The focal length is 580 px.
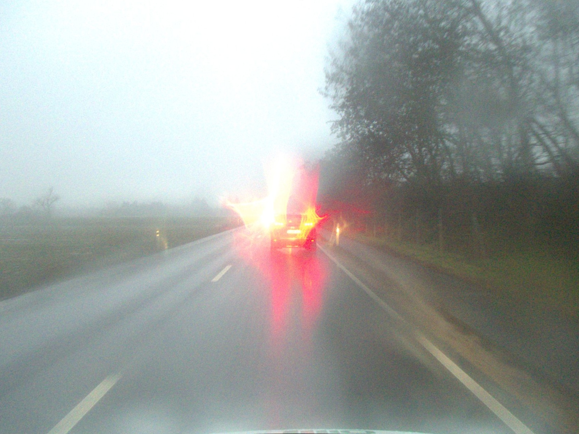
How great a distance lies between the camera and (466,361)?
670 centimetres

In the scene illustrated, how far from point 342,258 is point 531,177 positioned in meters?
7.01

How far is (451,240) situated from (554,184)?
1082 centimetres

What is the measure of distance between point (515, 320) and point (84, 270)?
12537mm

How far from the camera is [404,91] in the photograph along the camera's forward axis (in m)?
22.2

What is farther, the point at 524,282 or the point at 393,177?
the point at 393,177

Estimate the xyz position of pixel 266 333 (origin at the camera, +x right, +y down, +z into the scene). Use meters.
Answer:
(-0.29, 1.41, 7.42)

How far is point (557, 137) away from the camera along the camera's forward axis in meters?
18.0

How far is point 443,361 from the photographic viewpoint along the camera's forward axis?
21.0ft

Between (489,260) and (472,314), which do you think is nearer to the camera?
(472,314)

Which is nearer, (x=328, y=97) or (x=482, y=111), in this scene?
(x=482, y=111)

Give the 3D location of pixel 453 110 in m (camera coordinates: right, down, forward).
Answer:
(6.06, -3.76, 21.48)

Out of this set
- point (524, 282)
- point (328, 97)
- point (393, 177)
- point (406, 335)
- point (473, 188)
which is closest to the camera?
point (406, 335)

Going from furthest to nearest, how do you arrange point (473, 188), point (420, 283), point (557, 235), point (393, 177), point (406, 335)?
point (393, 177) → point (473, 188) → point (557, 235) → point (420, 283) → point (406, 335)

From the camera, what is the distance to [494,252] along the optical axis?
2132cm

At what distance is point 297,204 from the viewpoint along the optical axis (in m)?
21.3

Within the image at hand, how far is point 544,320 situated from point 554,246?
8390mm

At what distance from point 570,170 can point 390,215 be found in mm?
27160

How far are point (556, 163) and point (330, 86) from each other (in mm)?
9490

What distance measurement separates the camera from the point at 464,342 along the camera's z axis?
7604mm

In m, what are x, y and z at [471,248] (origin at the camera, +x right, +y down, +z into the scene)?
(7.34, 1.20, 23.46)

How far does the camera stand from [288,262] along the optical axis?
69.8 feet

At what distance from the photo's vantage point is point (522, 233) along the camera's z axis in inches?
806
